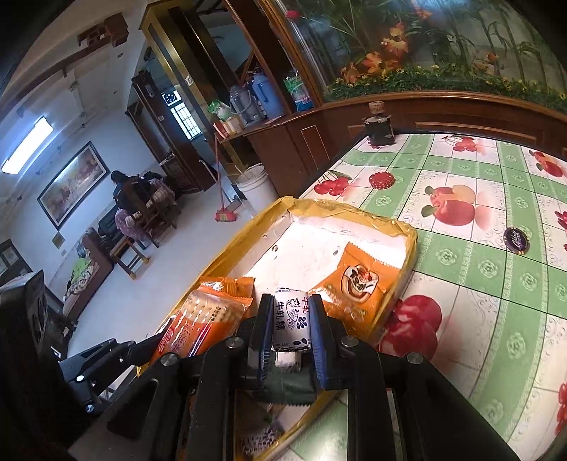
closer one? the surface at (190,276) / the small white-and-black wrapped milk candy located at (291,320)
Tell me briefly.
Answer: The small white-and-black wrapped milk candy located at (291,320) is nearer the lens.
What is the range offset of the surface at (241,109) behind the surface at (296,412)? No need to be exact. Tell me briefly.
Answer: Close to 1.18 meters.
From where this photo was taken, how far away is the surface at (139,183)? No need to be exact. Tell me briefly.
Answer: It's about 2.30 meters away.
Answer this for the image: the surface at (215,266) closer to the camera than the surface at (383,120)? Return a boolean.
Answer: true
If you measured straight from the surface at (374,147) to the small white-and-black wrapped milk candy located at (291,320) with a ruler, what would you get? No need to be exact. Tell me briefly.
Answer: Approximately 0.42 meters.
camera to the surface at (374,147) distance pls
No need to be exact. Tell me briefly.
Answer: Looks like 0.40 meters.
How far apart are the surface at (383,120) and the surface at (139,183) in real space, point to point? No need to be exact. Tell me briefly.
Answer: Estimated: 2.97 meters.
